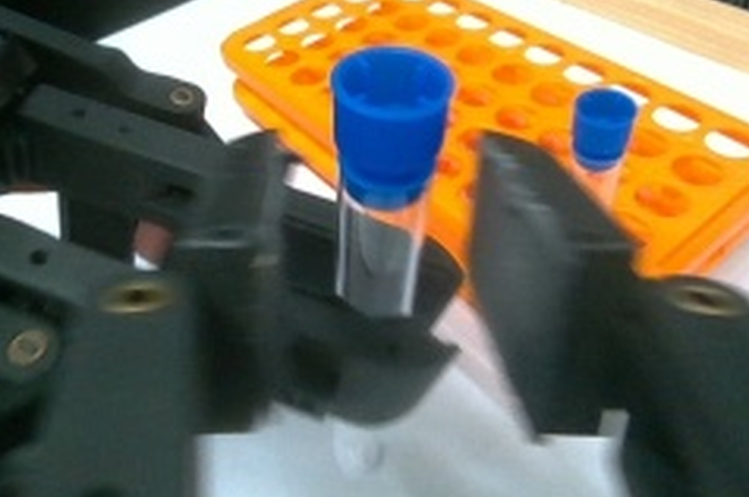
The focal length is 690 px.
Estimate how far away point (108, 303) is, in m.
0.087
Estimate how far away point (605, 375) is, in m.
0.097
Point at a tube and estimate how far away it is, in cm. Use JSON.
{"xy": [385, 193], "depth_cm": 9.2}
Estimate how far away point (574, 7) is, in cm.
43.5
